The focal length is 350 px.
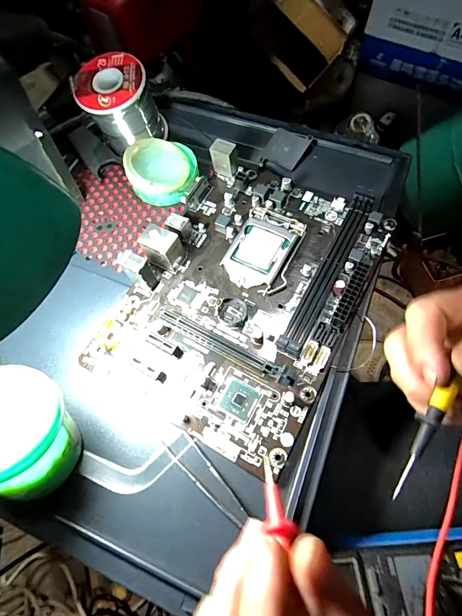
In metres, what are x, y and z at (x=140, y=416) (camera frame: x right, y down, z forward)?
(-0.064, 0.077, 0.254)

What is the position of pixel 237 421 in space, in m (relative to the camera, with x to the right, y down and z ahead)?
(0.004, 0.077, 0.243)

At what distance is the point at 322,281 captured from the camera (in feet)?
0.901

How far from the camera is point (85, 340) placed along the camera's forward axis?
0.278 meters

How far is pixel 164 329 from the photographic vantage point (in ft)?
0.898

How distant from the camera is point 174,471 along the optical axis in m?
0.235

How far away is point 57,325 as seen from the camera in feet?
0.938

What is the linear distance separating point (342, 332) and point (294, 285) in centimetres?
5.2

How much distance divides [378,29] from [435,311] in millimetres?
655

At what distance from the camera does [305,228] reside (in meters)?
0.294

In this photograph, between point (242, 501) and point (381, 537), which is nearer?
point (242, 501)

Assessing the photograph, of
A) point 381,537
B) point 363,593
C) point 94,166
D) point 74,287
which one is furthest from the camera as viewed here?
point 94,166

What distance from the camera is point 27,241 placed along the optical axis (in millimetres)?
131

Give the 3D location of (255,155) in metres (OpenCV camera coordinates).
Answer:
(0.024, -0.150, 0.340)

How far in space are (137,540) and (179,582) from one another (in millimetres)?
34

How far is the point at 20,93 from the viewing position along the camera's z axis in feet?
0.729

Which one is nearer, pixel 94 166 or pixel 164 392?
pixel 164 392

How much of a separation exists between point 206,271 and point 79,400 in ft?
0.449

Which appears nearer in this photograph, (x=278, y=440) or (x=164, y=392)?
(x=278, y=440)

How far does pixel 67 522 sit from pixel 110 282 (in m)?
0.172

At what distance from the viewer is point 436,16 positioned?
1.777 feet

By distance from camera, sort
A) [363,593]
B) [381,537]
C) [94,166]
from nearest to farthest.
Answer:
[363,593], [381,537], [94,166]

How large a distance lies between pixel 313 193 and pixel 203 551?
0.279m
